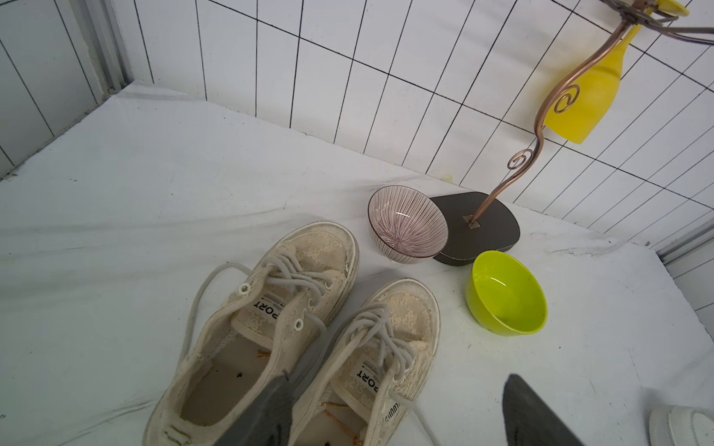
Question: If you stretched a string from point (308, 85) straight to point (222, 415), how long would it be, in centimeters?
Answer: 41.2 cm

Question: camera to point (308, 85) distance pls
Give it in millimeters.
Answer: Approximately 463 mm.

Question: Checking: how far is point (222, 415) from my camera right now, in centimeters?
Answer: Around 22.9 cm.

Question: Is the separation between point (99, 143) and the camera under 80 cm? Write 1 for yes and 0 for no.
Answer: 1

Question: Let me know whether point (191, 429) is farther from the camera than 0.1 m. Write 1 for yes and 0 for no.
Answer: 1

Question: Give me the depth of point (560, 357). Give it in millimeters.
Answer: 375 mm.

